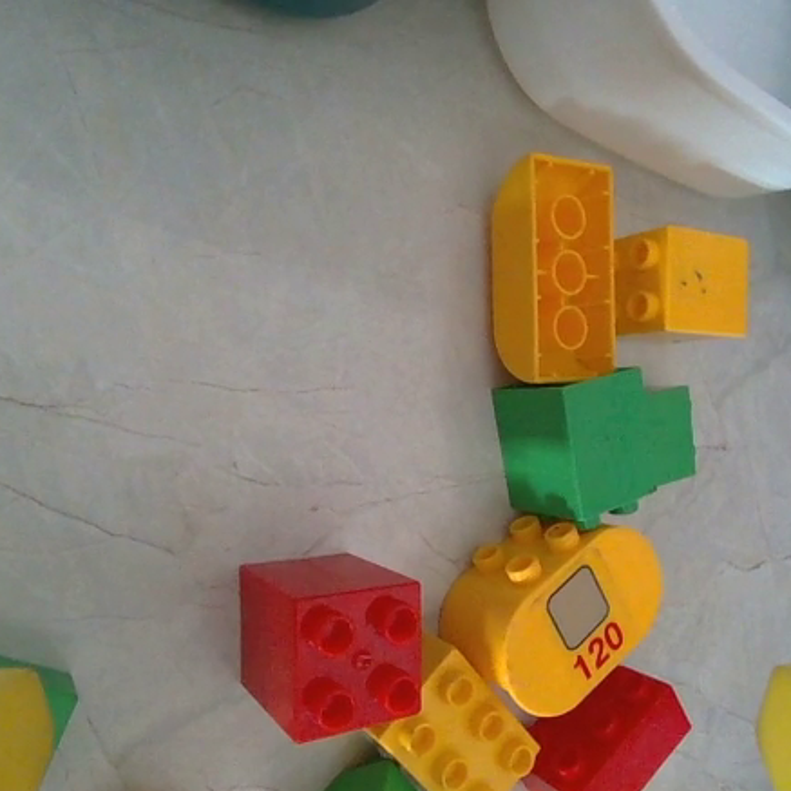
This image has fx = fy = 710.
Imagine someone sliding the red block @ [332, 647] over to the studded yellow brick @ [466, 746]. Right or left, in the image?
right

To reach the studded yellow brick @ [466, 746] in this image, which way should the green brick @ [594, 444] go vertically?
down

Down or up in the picture: which way must the green brick @ [594, 444] go to end up at the red block @ [332, 647]?
down

To bring the red block @ [332, 647] to the green brick @ [594, 444], should the robot move it toward the left or the right side of the image?
right

